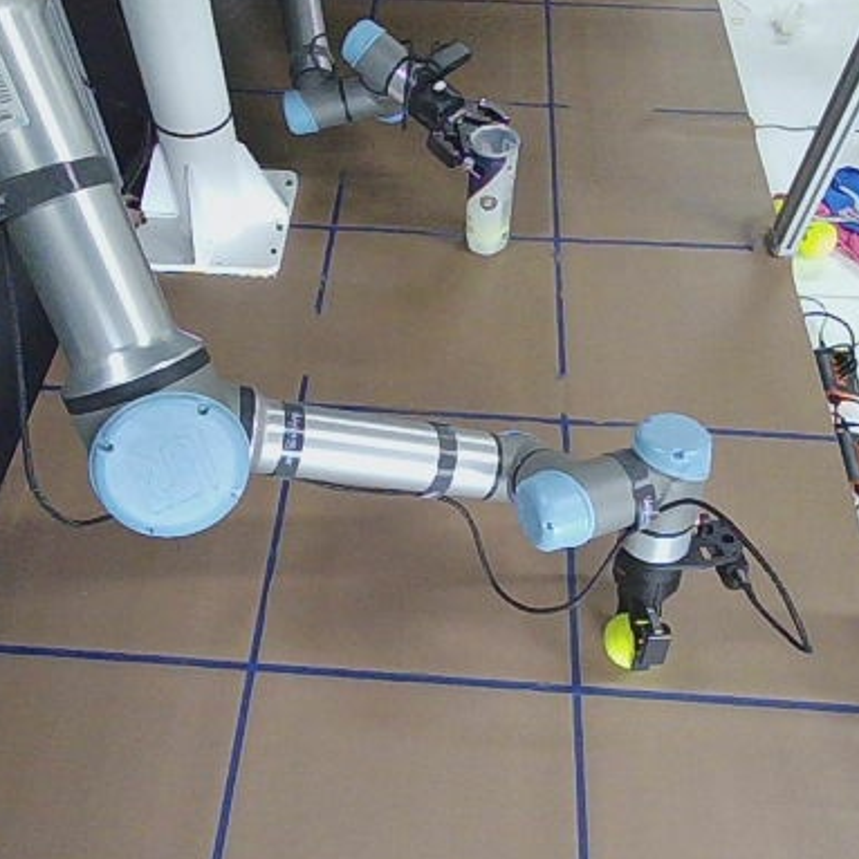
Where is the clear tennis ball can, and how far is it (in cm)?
(494, 155), 128.3 cm
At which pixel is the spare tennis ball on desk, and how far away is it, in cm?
(817, 241), 155.2 cm
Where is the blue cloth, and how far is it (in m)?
(851, 189), 1.687 m
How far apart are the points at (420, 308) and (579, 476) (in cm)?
65.0
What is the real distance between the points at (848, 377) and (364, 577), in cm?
88.3
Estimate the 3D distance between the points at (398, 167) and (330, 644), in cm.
95.1
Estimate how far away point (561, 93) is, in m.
1.72
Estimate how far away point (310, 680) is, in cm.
101.3
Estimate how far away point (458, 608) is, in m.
1.07
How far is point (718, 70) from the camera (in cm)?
177.2
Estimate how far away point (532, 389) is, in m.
1.27
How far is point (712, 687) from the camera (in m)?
1.01
